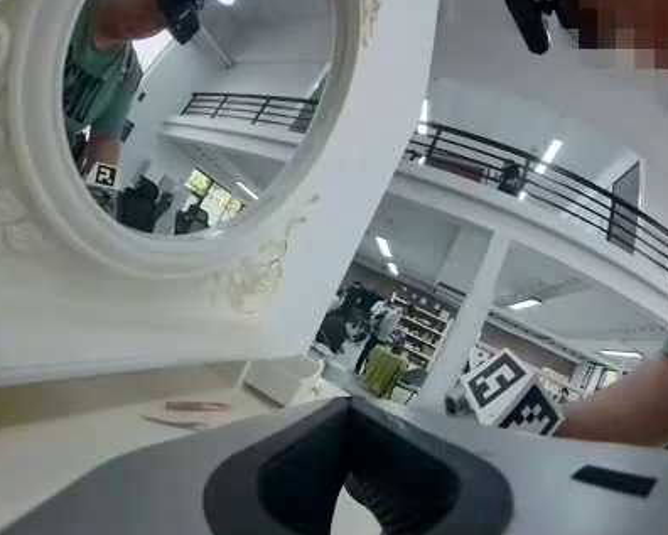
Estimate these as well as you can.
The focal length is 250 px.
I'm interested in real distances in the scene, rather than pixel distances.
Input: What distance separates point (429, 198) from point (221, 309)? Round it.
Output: About 294 centimetres
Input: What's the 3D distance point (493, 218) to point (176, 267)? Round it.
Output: About 310 centimetres
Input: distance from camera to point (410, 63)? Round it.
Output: About 75 centimetres
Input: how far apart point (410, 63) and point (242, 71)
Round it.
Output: About 600 centimetres
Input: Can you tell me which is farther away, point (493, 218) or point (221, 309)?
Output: Point (493, 218)
